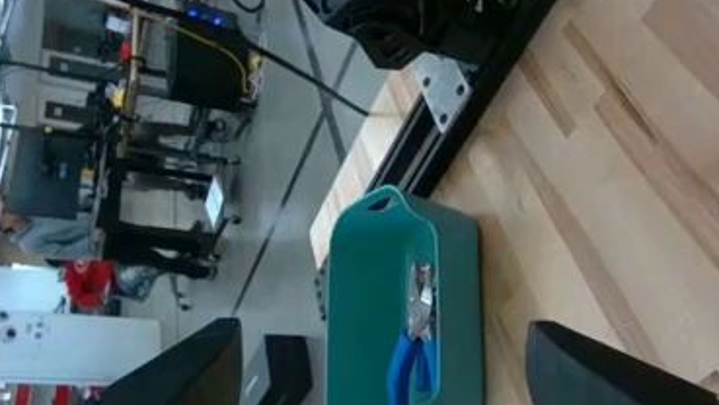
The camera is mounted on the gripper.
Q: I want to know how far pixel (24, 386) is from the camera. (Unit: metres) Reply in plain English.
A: That's 4.7 m.
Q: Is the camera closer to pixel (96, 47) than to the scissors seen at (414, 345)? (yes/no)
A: No
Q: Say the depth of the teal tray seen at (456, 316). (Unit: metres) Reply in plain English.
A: Approximately 0.5 m.
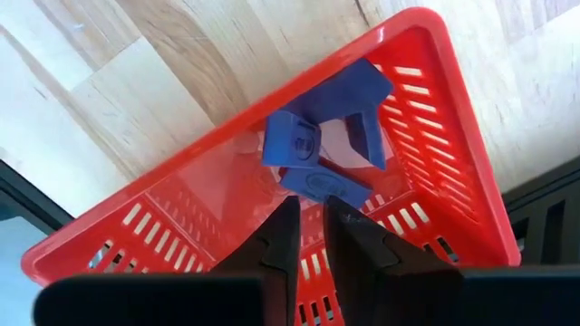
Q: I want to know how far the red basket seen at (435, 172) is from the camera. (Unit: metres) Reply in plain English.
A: That's 0.1 m.
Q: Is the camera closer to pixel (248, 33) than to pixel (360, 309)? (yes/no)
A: No
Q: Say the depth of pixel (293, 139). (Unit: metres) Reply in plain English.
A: Approximately 0.1 m.
